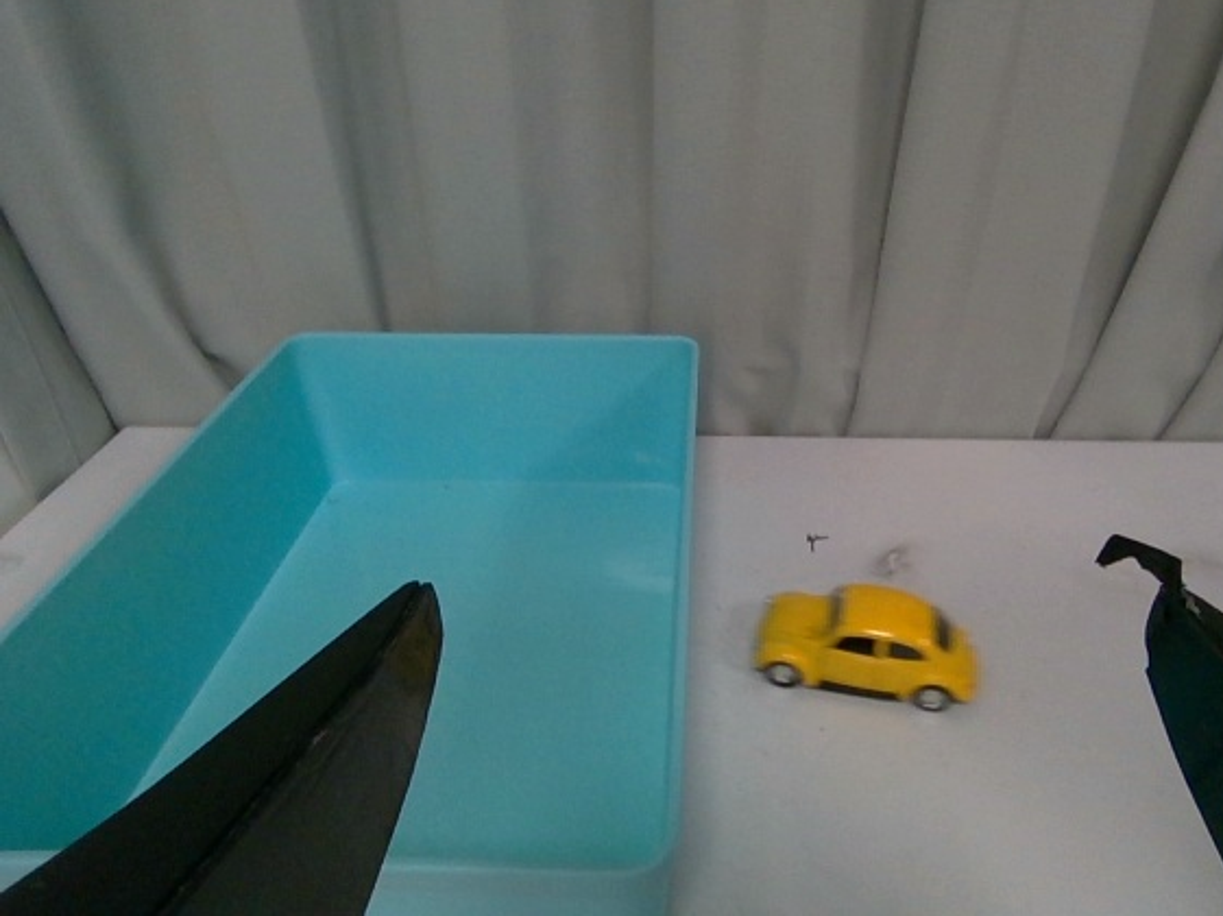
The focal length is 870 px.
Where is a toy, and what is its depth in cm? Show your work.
Position in the image: (879, 642)
Endpoints: (762, 624), (975, 659)
Size in pixels = √((975 - 762)² + (659 - 624)²) = 216 px
Physical size ≈ 10.1 cm
Distance = focal length · physical size / size in pixels = 870 · 10.1 / 216 = 40.7 cm
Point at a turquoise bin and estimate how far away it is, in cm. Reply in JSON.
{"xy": [506, 469], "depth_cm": 54.7}
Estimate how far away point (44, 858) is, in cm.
23.9
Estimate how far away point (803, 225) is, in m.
0.505
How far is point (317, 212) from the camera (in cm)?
49.1
